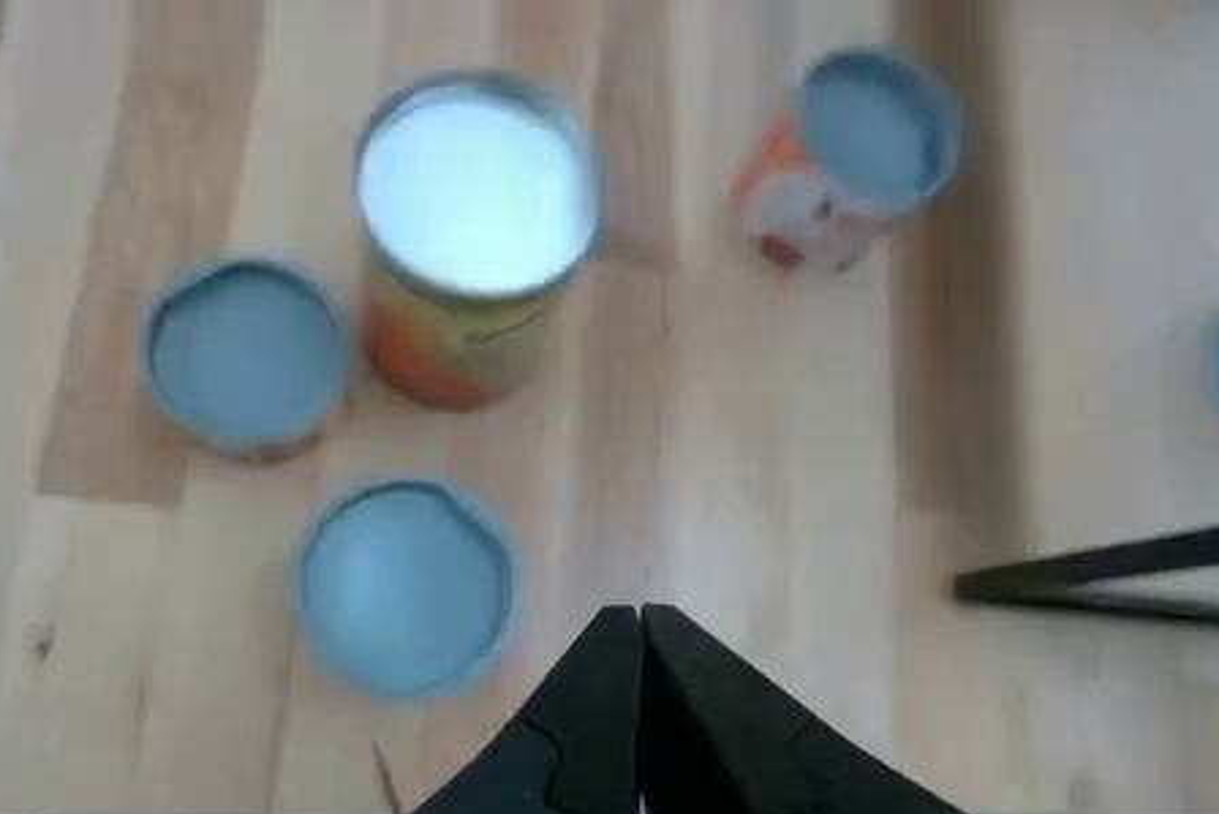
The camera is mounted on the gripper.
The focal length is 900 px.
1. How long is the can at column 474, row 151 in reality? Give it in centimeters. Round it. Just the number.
11
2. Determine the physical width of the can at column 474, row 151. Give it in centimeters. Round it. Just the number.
6
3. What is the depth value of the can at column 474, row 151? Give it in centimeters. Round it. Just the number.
24
